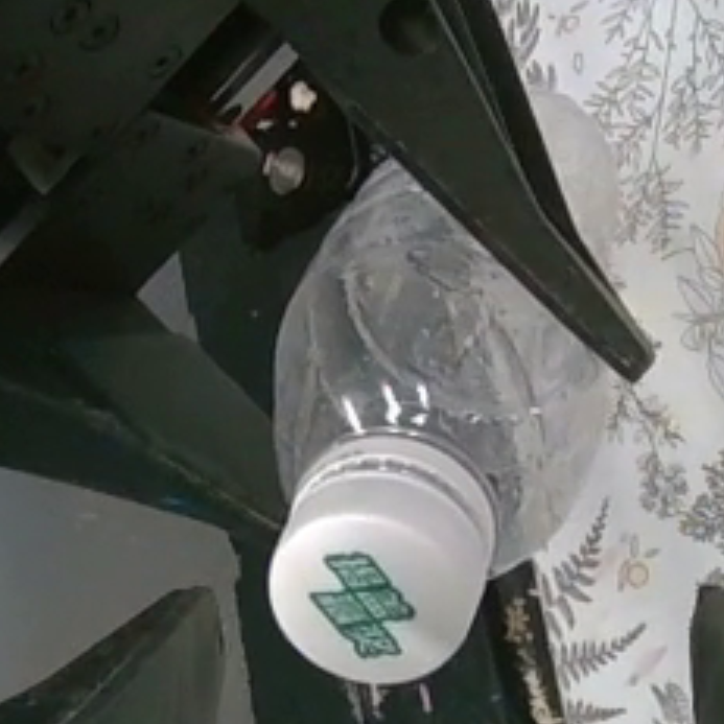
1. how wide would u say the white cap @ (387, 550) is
Just about 2.8 cm.
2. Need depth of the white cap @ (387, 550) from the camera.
Approximately 16.9 cm.
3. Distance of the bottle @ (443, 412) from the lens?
Estimated at 19.4 cm.
